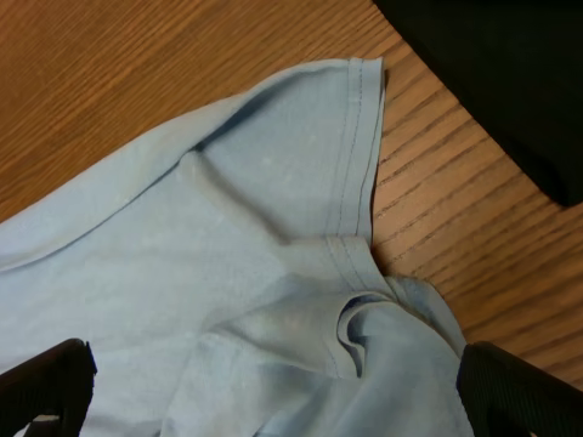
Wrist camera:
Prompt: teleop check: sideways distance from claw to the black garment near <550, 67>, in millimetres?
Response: 114 millimetres right

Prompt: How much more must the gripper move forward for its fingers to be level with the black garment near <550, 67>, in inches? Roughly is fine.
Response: 4 inches

